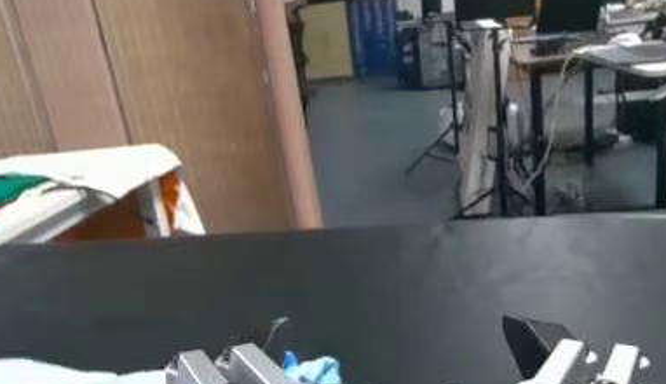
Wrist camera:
(1) Which is the more distant of the surface at (x=190, y=318) and the surface at (x=471, y=159)?
1) the surface at (x=190, y=318)
2) the surface at (x=471, y=159)
Solution: 2) the surface at (x=471, y=159)
(2) How far from the camera would you say the surface at (x=497, y=273) is?
1) 0.25 m
2) 0.53 m
3) 1.09 m
4) 0.12 m
Solution: 2) 0.53 m
(3) When you look at this picture and think about how far things are from the camera, which would you say is nearer, the surface at (x=13, y=60) or the surface at (x=133, y=53)?
1) the surface at (x=133, y=53)
2) the surface at (x=13, y=60)
Solution: 1) the surface at (x=133, y=53)
(4) Less than 6.2 m between the lens and the surface at (x=523, y=163)?
1) Yes
2) No
Solution: 1) Yes
